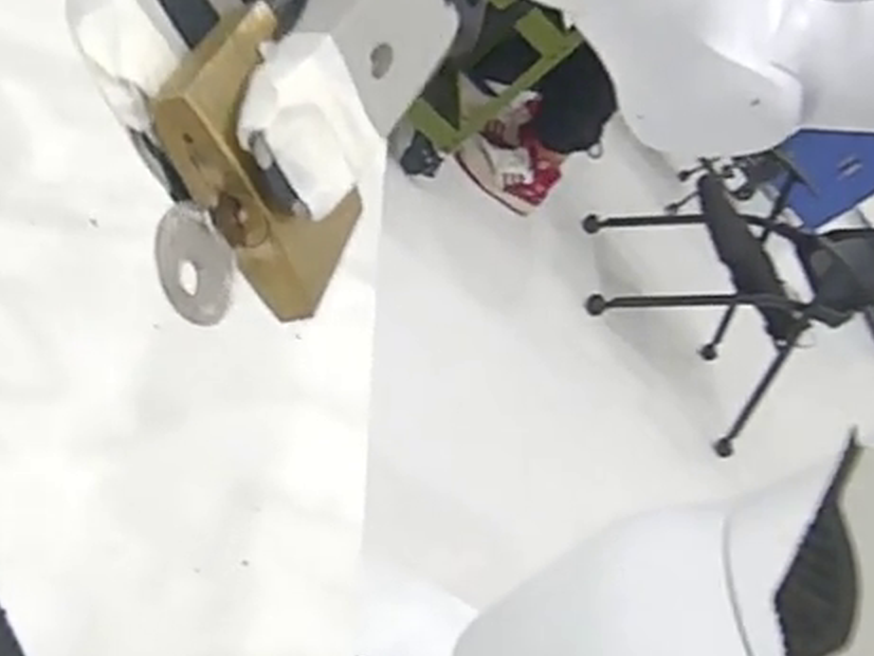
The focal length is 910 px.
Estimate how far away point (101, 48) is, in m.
0.133
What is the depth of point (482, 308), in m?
2.178
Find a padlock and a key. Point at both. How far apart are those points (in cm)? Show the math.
Padlock: pixel (253, 198), depth ≈ 14.3 cm
Key: pixel (190, 268), depth ≈ 13.6 cm
Offset in the image plane ≈ 1.5 cm
Depth offset = 14.3 - 13.6 = 0.7 cm
Distance = sqrt(offset in the image plane^2 + depth offset^2) = sqrt(1.5^2 + 0.7^2) = 1.7 cm
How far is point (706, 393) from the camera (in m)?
3.106
